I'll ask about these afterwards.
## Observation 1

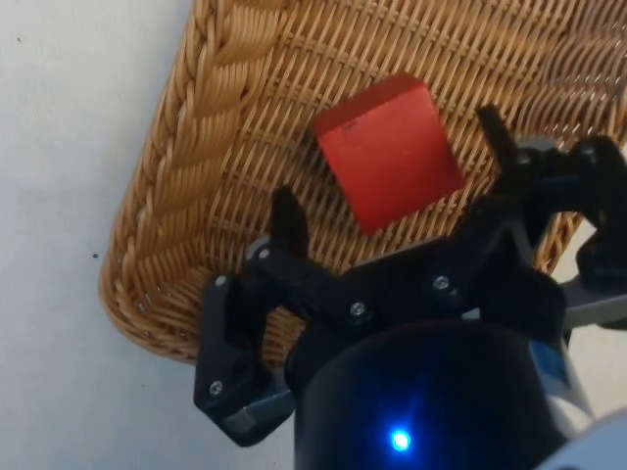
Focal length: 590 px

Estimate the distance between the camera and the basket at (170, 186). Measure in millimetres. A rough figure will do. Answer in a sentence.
In camera coordinates, the basket at (170, 186) has a depth of 268 mm.

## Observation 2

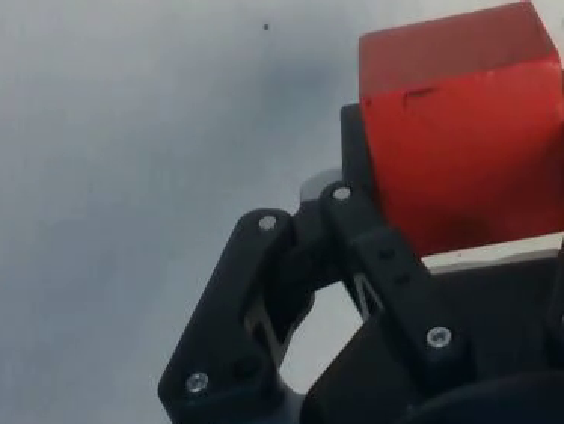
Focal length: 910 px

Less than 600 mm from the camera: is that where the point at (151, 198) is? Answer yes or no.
Yes.

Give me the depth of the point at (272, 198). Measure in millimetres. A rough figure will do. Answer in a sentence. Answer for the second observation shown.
The point at (272, 198) is at a depth of 386 mm.

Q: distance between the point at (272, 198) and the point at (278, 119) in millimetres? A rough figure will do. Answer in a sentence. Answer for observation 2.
The distance of the point at (272, 198) from the point at (278, 119) is about 35 mm.

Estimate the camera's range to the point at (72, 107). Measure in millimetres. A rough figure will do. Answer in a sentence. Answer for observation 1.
The depth of the point at (72, 107) is 301 mm.

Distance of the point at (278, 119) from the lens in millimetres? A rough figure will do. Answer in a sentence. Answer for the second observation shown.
Along the camera's viewing axis, the point at (278, 119) is 370 mm out.

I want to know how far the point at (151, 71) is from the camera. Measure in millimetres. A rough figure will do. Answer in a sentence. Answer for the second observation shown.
The distance between the lens and the point at (151, 71) is 362 mm.

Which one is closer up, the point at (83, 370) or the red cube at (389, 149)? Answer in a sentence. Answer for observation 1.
Between the point at (83, 370) and the red cube at (389, 149), the lens is nearest to the red cube at (389, 149).

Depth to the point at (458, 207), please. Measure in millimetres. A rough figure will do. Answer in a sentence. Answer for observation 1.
The point at (458, 207) is at a depth of 322 mm.

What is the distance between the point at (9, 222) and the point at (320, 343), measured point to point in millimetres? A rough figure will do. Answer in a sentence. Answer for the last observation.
From the point at (9, 222) to the point at (320, 343) it is 143 mm.

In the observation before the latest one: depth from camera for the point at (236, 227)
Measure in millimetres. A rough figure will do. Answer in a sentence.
The camera sees the point at (236, 227) at a depth of 317 mm.

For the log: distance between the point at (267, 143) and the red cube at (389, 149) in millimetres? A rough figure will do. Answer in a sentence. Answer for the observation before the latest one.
The vector from the point at (267, 143) to the red cube at (389, 149) has a length of 74 mm.

